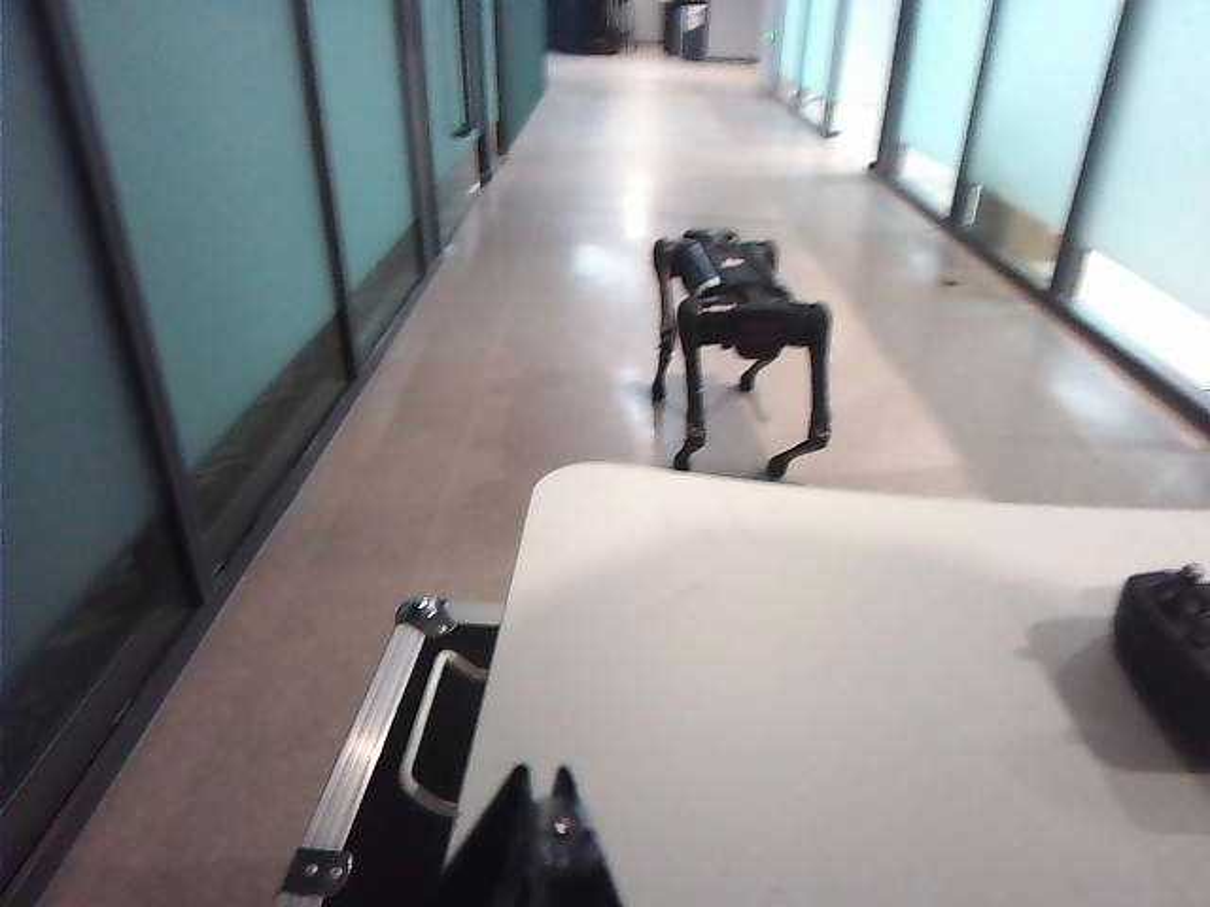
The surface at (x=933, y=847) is 0.0 in above the table.
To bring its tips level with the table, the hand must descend 8.9 in.
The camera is 11.9 in above the table.
